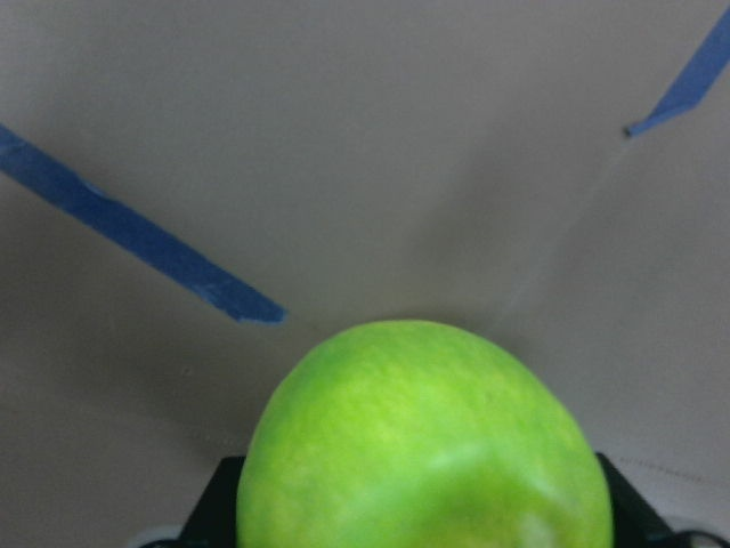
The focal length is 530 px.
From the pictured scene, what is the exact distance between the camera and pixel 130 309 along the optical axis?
0.485 feet

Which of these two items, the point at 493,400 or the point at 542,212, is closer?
the point at 493,400

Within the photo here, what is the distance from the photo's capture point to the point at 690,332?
0.551 feet

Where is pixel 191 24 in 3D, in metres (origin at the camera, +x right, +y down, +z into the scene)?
(-0.047, -0.066, 0.139)

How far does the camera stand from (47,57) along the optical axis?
137 millimetres

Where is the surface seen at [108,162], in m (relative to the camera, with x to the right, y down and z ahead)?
(-0.070, -0.030, 0.142)

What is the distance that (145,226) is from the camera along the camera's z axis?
0.145 m

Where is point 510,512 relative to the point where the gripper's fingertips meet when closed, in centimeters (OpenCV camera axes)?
(2.0, -0.4, -4.0)

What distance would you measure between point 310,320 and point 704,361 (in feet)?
0.417

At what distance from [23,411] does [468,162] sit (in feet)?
0.476

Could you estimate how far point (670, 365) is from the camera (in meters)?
0.169

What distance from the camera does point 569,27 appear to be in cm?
15.0

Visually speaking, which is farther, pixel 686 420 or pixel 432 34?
pixel 686 420

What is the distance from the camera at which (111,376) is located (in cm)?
15.0

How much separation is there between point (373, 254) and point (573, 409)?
3.19 inches

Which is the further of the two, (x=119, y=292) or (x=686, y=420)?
(x=686, y=420)

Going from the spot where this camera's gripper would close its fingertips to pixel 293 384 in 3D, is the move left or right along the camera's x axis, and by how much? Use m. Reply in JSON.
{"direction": "left", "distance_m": 0.032}

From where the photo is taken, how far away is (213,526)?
0.113 m

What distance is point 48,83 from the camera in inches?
5.41

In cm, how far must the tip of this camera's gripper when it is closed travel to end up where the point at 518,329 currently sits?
5.3

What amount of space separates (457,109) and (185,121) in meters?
0.075

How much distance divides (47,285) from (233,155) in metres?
0.062

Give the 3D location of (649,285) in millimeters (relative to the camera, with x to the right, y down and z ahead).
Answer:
(87, 4, 164)

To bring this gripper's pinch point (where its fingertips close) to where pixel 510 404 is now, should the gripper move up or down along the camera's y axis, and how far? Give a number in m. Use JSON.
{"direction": "up", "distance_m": 0.025}
